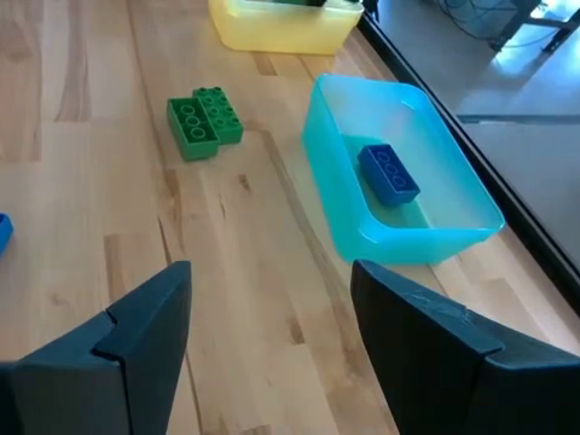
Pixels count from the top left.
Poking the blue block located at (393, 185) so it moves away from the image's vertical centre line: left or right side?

Left.

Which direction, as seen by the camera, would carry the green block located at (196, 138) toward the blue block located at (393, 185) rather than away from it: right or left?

Right.

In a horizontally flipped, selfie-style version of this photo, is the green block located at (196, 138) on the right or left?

Right.

